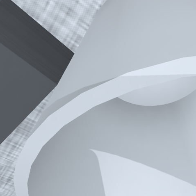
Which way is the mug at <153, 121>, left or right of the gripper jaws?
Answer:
right
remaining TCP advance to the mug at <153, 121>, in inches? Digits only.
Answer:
0.8
